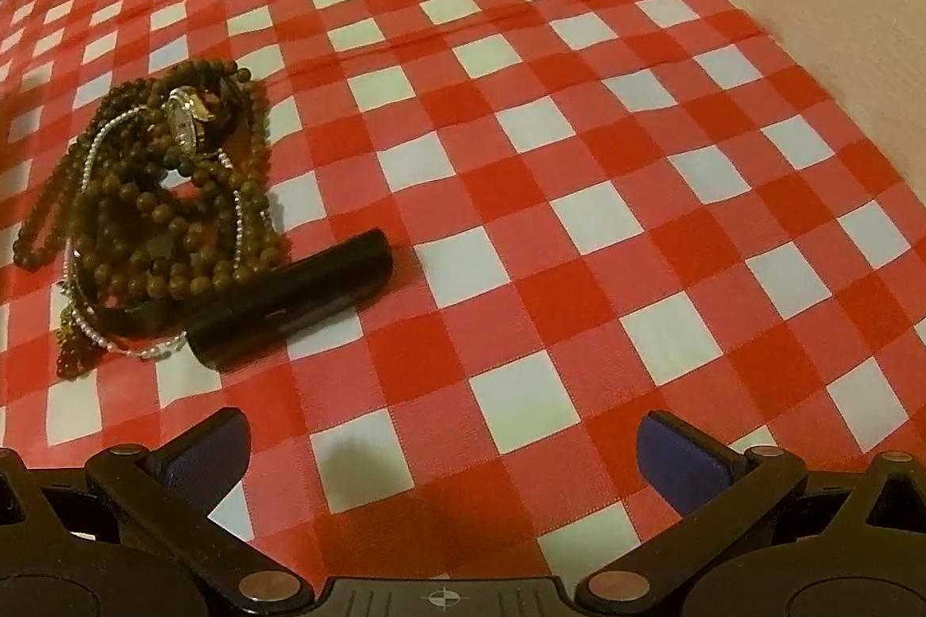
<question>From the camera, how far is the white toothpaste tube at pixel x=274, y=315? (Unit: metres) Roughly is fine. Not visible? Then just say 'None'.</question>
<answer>None</answer>
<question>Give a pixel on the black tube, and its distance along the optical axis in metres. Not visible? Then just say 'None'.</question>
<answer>x=294, y=299, 0.20 m</answer>
